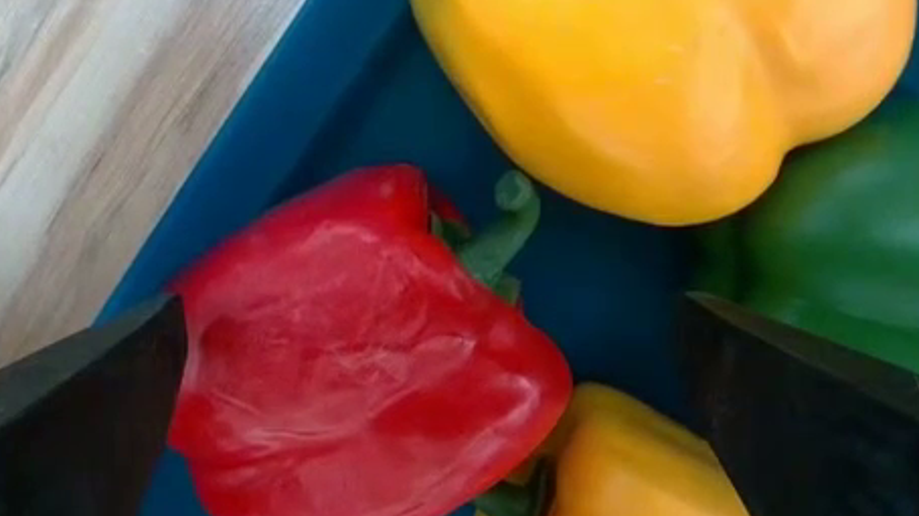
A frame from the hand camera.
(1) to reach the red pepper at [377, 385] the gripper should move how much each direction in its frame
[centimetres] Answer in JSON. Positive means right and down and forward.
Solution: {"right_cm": -0.9, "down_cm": 1.5, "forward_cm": 0.5}
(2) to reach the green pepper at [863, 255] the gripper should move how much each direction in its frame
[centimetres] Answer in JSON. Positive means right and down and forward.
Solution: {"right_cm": 7.8, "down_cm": -0.9, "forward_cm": 1.0}
